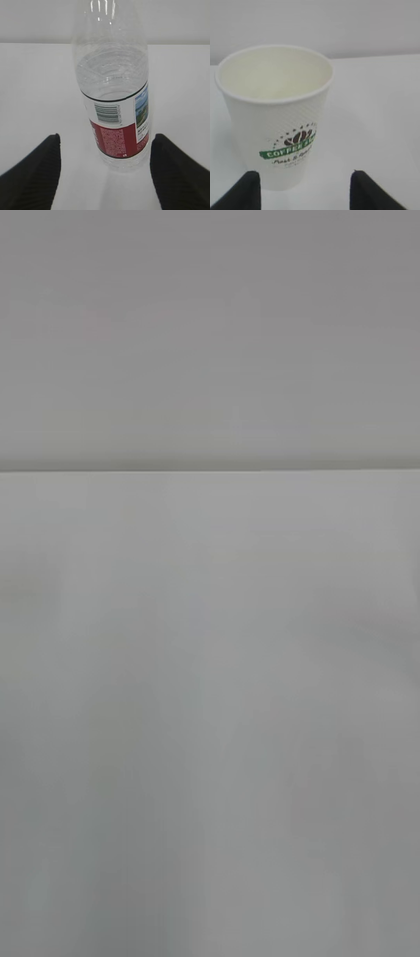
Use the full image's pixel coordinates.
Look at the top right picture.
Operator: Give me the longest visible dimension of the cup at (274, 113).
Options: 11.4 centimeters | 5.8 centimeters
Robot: 11.4 centimeters
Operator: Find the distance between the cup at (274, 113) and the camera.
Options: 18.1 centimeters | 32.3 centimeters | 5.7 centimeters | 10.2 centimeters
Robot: 18.1 centimeters
